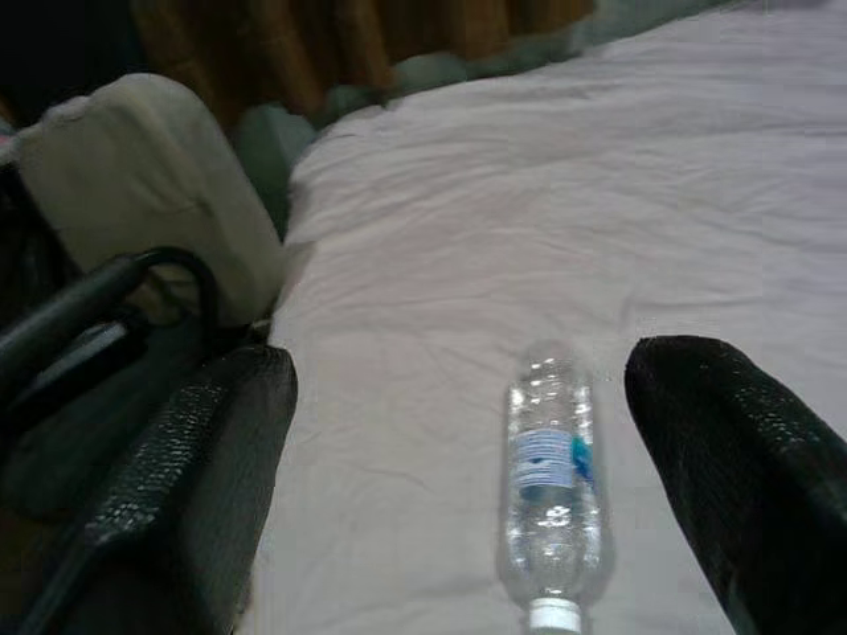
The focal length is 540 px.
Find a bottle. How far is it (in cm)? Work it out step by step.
Position in the image: (551, 541)
Edges: (507, 488), (594, 488)
Apparent size = 594 − 507 = 87 px
Physical size ≈ 5.7 cm
Depth = focal length × physical size ÷ apparent size = 540 × 5.7 ÷ 87 = 35.4 cm
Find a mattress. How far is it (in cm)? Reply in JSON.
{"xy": [649, 185], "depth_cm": 62.3}
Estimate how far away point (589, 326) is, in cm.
48.5
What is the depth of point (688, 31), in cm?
89.7
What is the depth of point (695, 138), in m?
0.680
